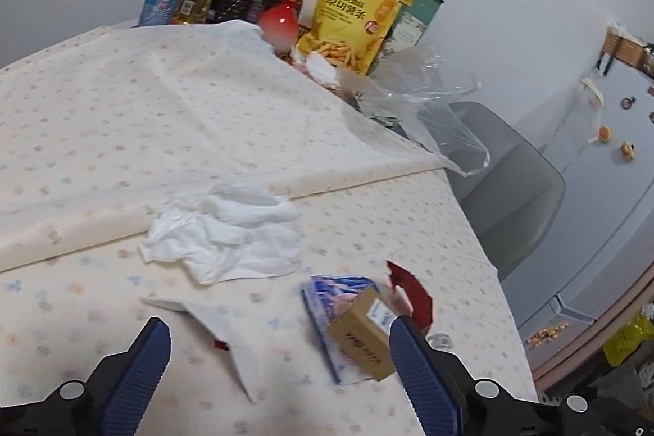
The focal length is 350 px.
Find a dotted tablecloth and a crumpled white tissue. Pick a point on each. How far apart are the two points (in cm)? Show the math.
Dotted tablecloth: at (26, 152), depth ≈ 21.6 cm
Crumpled white tissue: at (222, 231), depth ≈ 20.0 cm
Difference in the image plane ≈ 17.8 cm
Depth difference = 21.6 − 20.0 = 1.6 cm
Total distance = √(difference in the image plane² + depth difference²) = √(17.8² + 1.6²) = 17.9 cm
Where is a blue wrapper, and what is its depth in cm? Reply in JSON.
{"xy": [326, 293], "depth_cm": 22.1}
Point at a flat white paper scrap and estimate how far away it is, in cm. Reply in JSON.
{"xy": [222, 337], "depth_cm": 18.6}
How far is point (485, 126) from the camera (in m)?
0.770
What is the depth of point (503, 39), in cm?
82.5
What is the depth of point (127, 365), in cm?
8.0
